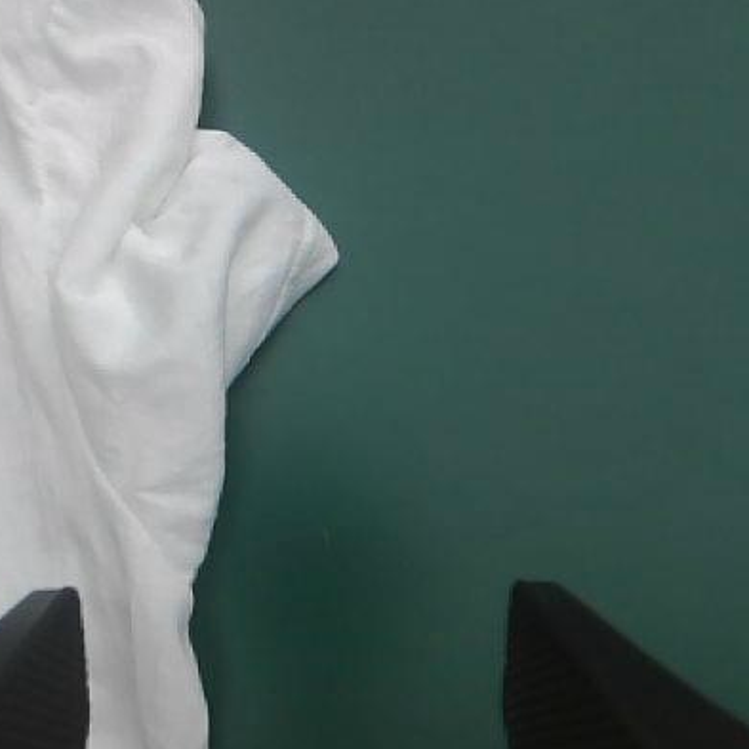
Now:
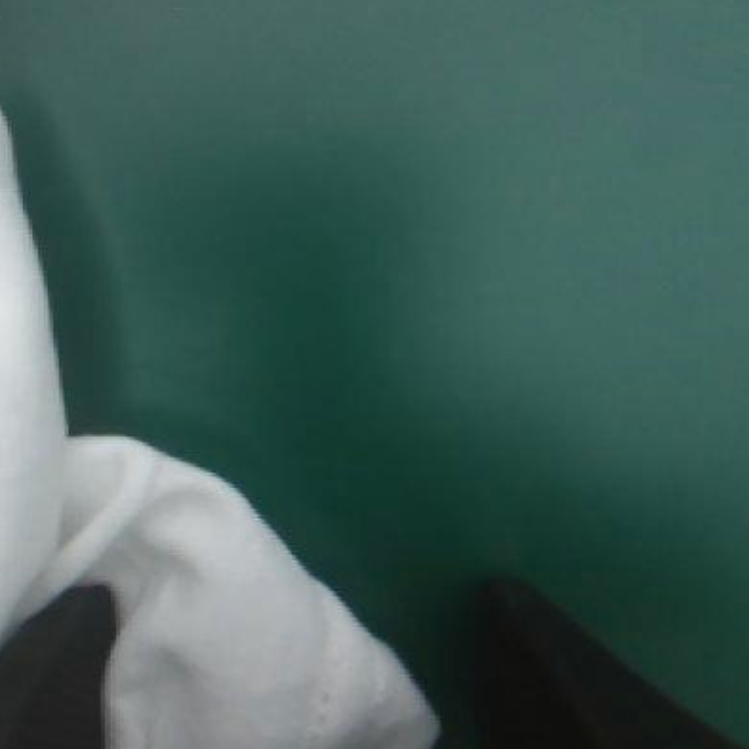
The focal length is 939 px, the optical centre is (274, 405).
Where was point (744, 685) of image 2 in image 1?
[463, 264]
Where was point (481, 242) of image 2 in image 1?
[362, 85]
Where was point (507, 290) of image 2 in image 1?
[372, 103]
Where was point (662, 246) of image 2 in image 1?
[428, 91]
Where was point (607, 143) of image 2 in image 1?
[408, 54]
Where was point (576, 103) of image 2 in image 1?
[397, 40]
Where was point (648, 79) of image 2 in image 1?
[422, 34]
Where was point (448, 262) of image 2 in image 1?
[350, 91]
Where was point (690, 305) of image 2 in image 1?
[439, 113]
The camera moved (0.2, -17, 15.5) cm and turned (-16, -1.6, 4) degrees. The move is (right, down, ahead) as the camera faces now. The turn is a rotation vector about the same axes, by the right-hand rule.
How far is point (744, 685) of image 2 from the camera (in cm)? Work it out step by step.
Same point in image 1: (463, 264)
Lens distortion: small
Corrected for the turn = (463, 264) rotated by (16, 1.6, -4) degrees = (488, -41)
Shift in y = -41 - 685 = -726 px
Pixels from centre = -41 - 405 = -446 px
Depth = (focal length × move down - pixels from centre × move ahead) / shift = (939 × (-17) - (-446) × 15.5) / (-726) = (-15963 - (-6913)) / (-726) = -9050 / (-726) = 12.5 cm
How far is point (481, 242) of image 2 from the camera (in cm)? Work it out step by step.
Same point in image 1: (362, 85)
Lens distortion: small
Corrected for the turn = (362, 85) rotated by (16, 1.6, -4) degrees = (368, -257)
Shift in y = -257 - 242 = -499 px
Pixels from centre = -257 - 405 = -662 px
Depth = (focal length × move down - pixels from centre × move ahead) / shift = (939 × (-17) - (-662) × 15.5) / (-499) = (-15963 - (-10261)) / (-499) = -5702 / (-499) = 11.4 cm
